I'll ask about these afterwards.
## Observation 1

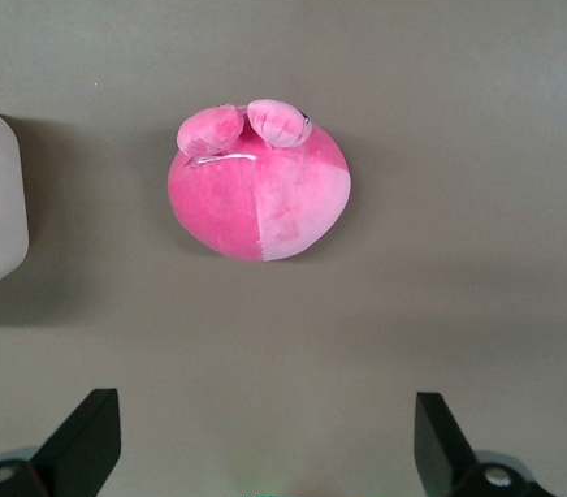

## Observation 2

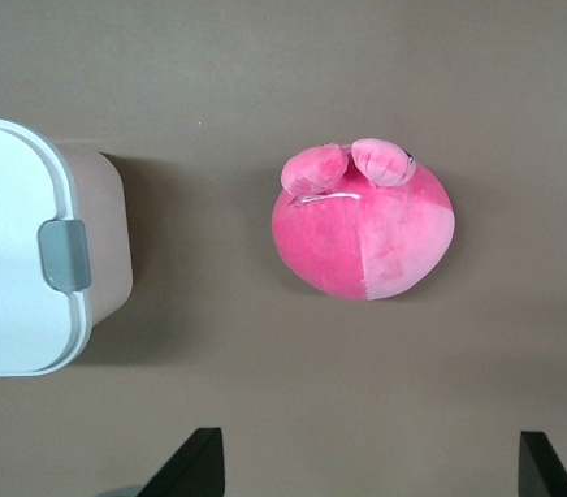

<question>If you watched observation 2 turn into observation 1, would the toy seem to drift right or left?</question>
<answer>Left</answer>
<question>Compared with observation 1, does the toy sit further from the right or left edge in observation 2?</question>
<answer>Left</answer>
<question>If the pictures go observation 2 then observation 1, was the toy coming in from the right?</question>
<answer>Yes</answer>
